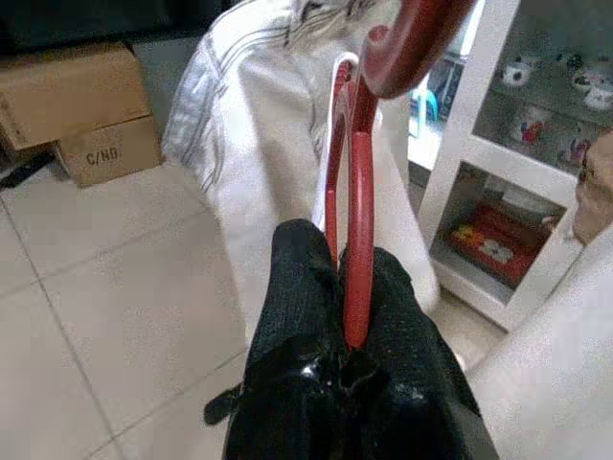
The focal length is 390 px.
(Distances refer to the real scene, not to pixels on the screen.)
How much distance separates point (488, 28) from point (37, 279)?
1.283 metres

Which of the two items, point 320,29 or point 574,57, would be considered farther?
point 574,57

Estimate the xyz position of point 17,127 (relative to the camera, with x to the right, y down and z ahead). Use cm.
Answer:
(-92.6, -32.3, 123.0)

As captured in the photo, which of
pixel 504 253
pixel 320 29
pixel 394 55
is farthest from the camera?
pixel 504 253

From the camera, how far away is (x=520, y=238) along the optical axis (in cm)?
103.2

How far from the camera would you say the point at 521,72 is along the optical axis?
0.760m

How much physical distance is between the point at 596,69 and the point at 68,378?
1.243 m

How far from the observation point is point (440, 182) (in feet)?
3.115

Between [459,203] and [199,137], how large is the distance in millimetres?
878

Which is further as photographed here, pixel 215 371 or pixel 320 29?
pixel 215 371

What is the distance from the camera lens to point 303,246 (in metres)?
0.079

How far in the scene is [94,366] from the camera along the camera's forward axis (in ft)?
2.951

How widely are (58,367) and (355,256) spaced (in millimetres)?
1060

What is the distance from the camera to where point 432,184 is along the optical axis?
964 mm

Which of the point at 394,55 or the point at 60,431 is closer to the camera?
the point at 394,55

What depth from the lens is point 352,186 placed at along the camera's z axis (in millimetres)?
73

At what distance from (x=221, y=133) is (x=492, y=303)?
95.0cm

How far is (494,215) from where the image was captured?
1.059 m

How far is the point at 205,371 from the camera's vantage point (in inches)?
35.67

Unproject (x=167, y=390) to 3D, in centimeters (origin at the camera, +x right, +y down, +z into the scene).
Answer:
(-31.4, 36.7, 86.8)

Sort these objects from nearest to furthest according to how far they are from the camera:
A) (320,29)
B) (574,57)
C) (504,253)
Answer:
(320,29) → (574,57) → (504,253)

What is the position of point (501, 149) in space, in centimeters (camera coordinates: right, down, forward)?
(41.6, -16.7, 81.7)

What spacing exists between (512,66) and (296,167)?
2.209 feet
